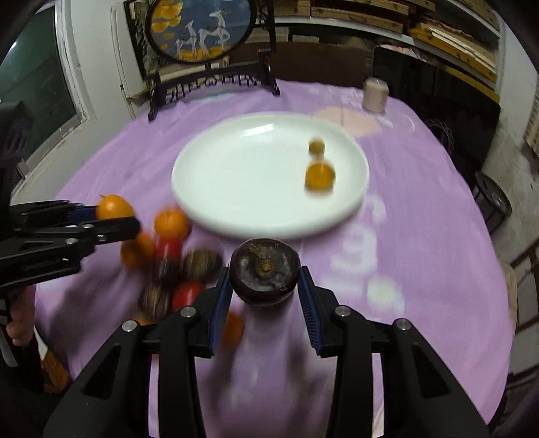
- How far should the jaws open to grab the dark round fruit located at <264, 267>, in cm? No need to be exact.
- 4 centimetres
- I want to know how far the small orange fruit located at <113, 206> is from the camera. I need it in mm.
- 136 millimetres
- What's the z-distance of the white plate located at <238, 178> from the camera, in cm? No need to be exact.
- 27 centimetres
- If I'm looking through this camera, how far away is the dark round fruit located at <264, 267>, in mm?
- 109 millimetres
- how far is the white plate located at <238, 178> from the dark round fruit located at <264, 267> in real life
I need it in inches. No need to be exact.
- 7 inches
